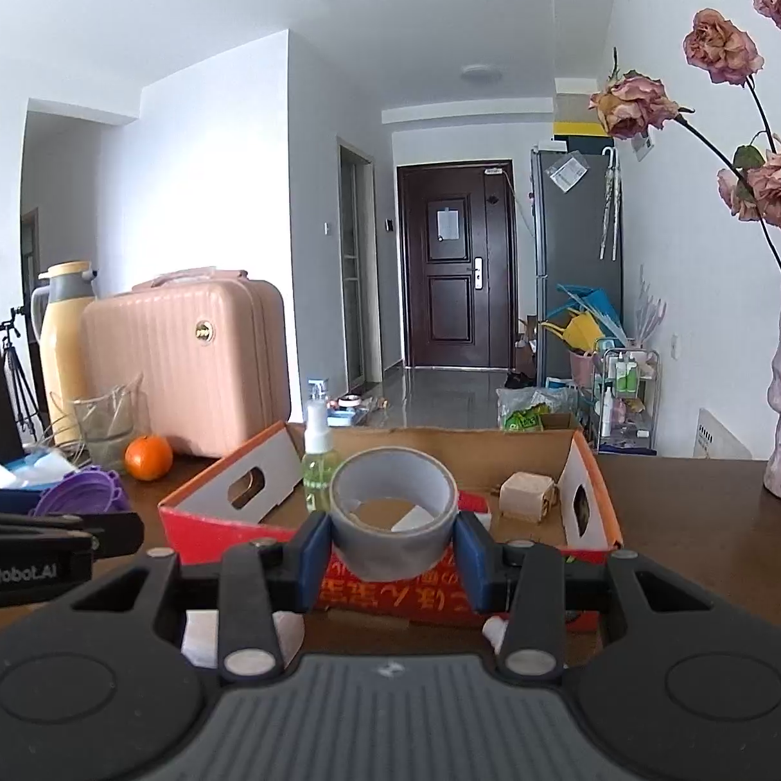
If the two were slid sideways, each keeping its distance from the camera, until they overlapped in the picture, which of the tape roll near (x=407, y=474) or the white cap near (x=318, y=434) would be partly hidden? the white cap
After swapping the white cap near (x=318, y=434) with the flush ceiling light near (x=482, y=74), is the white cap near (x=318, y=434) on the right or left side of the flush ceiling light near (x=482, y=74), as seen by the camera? right
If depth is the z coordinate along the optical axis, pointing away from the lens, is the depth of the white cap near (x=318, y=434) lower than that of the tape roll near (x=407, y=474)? no
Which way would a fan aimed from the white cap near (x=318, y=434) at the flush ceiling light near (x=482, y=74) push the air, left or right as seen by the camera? right
